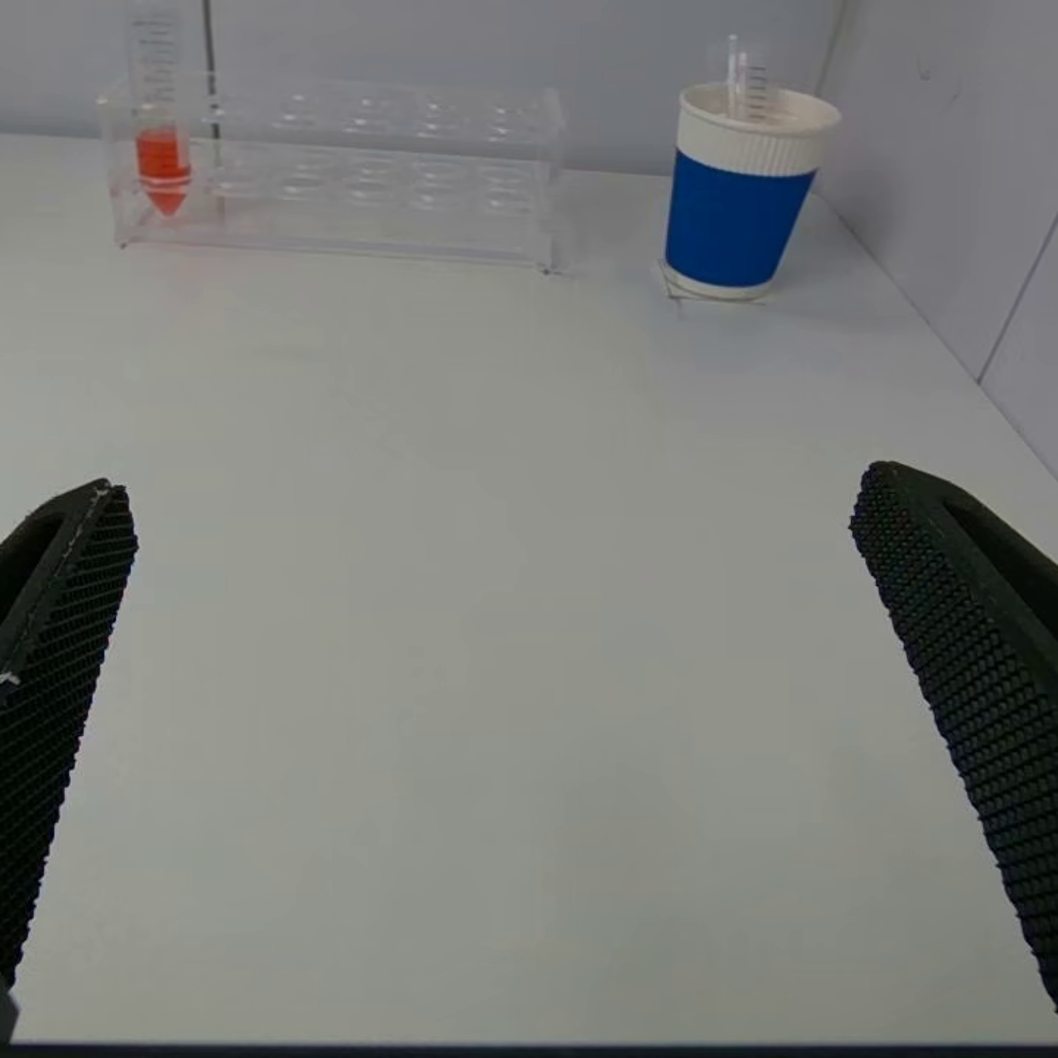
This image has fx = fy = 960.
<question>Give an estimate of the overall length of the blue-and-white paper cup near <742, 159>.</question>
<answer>In real life, the blue-and-white paper cup near <742, 159> is about 90 millimeters long.</answer>
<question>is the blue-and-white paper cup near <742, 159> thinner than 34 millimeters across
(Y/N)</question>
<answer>N.</answer>
